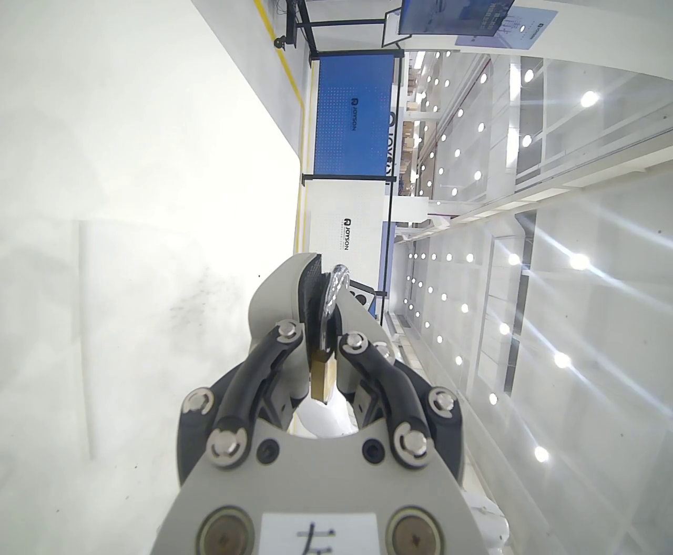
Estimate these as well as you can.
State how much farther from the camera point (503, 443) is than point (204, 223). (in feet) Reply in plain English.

The depth gap between point (204, 223) and the farther point (503, 443) is 13.0 feet.

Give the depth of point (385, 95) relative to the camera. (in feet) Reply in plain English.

From the viewpoint of this photo, point (385, 95) is 8.7 feet away.

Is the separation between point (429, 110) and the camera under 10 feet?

No.

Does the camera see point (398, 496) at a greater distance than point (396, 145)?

No.

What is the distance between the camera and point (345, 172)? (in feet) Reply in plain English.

Point (345, 172) appears at a camera distance of 9.4 feet.

